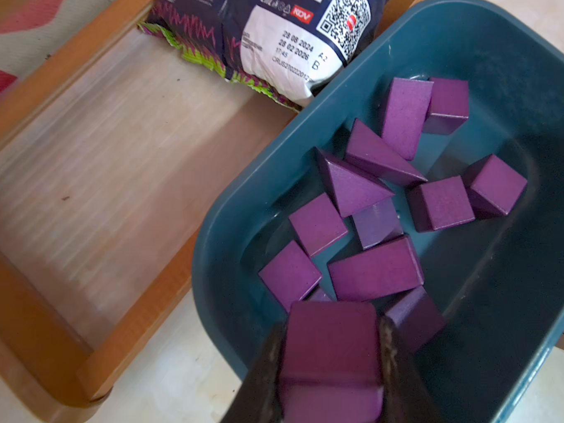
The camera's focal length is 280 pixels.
Operator: How far should the jaws open to grab the purple brick at pixel (409, 92) (centimetres)?
Robot: 2.9 cm
